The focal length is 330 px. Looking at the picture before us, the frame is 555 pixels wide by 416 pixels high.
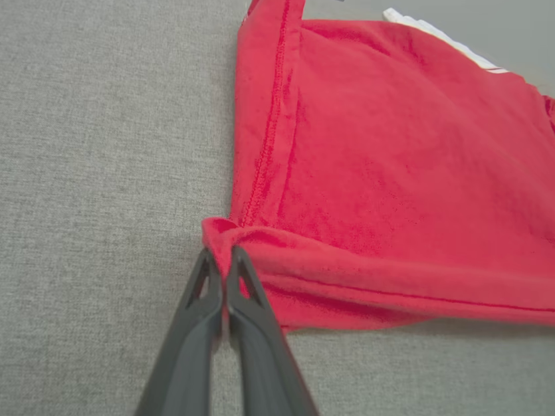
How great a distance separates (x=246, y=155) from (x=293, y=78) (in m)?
0.072

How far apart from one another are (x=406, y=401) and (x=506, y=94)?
315 mm

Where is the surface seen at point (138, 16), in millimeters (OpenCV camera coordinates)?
(-104, -145, 238)

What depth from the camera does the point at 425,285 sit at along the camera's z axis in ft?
0.591

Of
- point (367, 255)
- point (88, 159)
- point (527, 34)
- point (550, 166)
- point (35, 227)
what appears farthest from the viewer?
point (527, 34)

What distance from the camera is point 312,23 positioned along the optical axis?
0.875 feet

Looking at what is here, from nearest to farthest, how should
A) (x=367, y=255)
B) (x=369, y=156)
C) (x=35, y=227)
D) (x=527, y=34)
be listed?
(x=35, y=227) < (x=367, y=255) < (x=369, y=156) < (x=527, y=34)

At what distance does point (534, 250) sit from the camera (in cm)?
23.9

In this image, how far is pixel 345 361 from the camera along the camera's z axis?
0.530 ft

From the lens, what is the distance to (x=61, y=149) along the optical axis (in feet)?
0.521

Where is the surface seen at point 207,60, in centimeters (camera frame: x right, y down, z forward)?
(-5.1, -10.7, 23.5)

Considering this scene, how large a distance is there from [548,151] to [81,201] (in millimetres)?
379

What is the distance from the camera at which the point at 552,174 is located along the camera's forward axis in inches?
11.80

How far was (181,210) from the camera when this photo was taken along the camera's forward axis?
0.546 feet

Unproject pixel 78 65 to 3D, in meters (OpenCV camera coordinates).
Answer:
(-0.124, -0.090, 0.191)

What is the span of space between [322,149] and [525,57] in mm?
901

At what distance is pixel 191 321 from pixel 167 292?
8.2 cm

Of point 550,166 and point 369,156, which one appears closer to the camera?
point 369,156

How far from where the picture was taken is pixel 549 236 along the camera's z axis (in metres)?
0.250

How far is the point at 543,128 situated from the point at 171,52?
0.352m

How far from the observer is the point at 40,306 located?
0.123 metres

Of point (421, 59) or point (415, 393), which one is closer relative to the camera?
point (415, 393)
